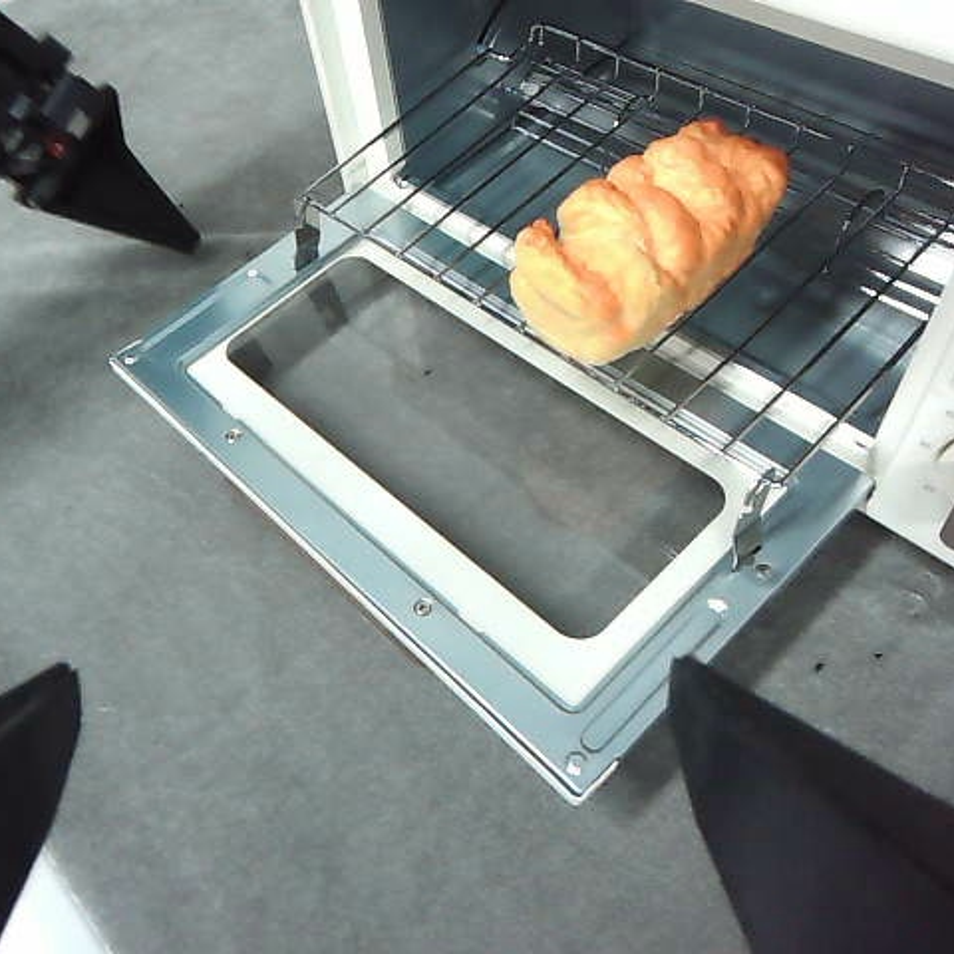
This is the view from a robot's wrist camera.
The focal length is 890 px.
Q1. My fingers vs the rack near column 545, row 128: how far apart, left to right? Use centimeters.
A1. right by 9.5 cm

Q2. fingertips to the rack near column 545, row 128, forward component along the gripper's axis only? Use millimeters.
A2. about 430 mm

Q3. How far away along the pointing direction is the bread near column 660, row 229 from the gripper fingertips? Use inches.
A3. about 8.4 in

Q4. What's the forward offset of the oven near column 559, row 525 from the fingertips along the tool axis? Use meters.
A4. about 0.253 m

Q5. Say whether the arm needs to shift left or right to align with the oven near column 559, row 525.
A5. right

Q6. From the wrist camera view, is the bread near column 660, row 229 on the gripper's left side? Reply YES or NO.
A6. NO

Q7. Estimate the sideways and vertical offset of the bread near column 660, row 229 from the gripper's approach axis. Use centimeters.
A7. right by 9.8 cm, then up by 3.9 cm

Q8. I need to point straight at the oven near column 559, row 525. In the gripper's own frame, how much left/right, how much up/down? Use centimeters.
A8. right by 8.1 cm, then down by 9.1 cm

